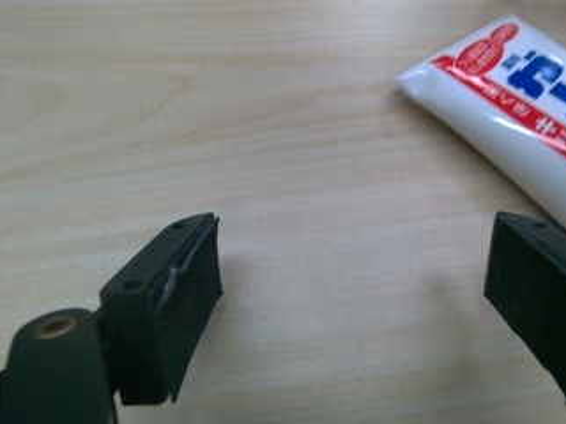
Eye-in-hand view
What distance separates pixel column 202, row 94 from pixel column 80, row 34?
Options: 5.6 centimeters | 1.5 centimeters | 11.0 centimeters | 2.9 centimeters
5.6 centimeters
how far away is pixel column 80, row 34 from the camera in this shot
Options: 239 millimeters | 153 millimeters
153 millimeters
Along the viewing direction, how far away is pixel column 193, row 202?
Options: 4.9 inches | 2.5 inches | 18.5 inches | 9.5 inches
4.9 inches
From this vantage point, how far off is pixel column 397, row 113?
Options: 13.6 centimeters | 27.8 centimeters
13.6 centimeters
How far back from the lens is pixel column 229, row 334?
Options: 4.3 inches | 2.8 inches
4.3 inches
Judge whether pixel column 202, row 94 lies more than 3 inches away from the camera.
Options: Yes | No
Yes
